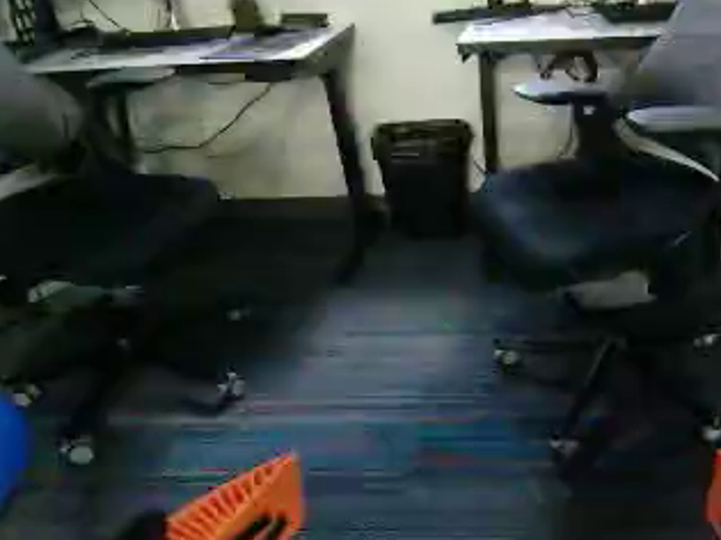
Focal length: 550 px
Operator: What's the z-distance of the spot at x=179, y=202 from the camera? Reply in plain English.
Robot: Its depth is about 1.47 metres.
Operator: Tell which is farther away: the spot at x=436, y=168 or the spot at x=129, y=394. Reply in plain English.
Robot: The farther one is the spot at x=436, y=168.
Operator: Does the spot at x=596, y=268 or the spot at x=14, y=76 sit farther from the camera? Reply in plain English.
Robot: That's the spot at x=14, y=76.
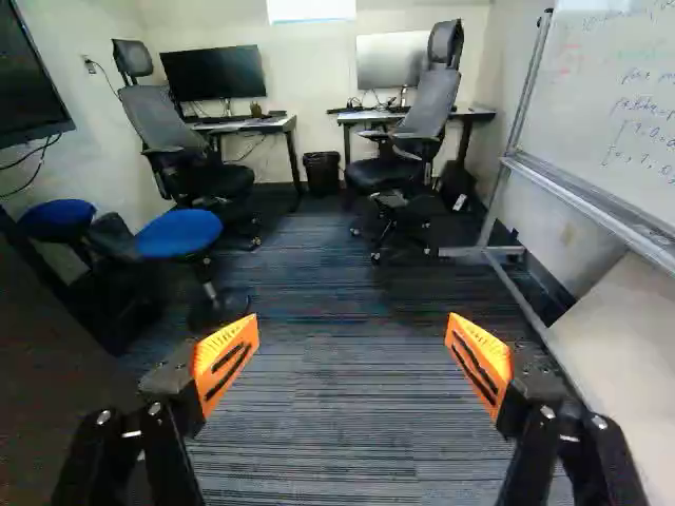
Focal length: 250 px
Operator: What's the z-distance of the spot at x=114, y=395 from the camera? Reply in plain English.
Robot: Its depth is about 0.66 metres.
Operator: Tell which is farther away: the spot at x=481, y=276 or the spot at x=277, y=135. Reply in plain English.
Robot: The farther one is the spot at x=277, y=135.
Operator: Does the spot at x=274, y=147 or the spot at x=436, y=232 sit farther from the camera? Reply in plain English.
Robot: That's the spot at x=274, y=147.
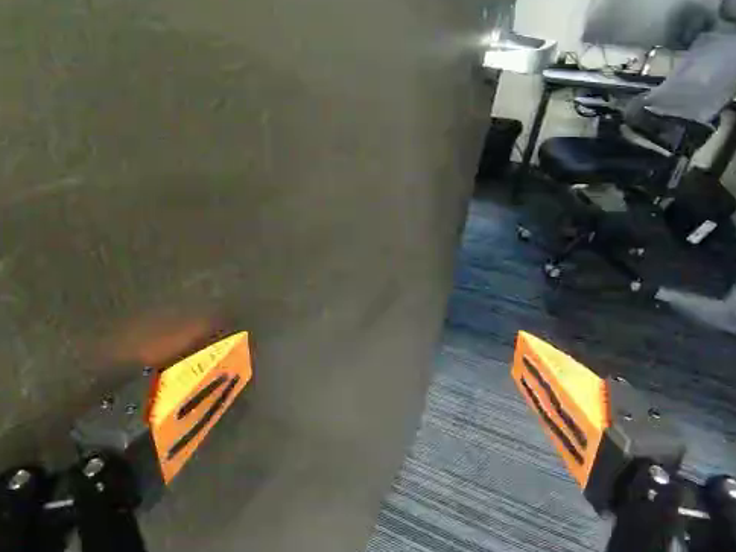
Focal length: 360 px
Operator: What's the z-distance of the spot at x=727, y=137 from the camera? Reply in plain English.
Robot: Its depth is about 2.11 metres.
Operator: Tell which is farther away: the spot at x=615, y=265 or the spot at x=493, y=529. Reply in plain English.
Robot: The farther one is the spot at x=615, y=265.
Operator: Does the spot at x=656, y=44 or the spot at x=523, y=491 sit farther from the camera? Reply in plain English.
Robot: That's the spot at x=656, y=44.
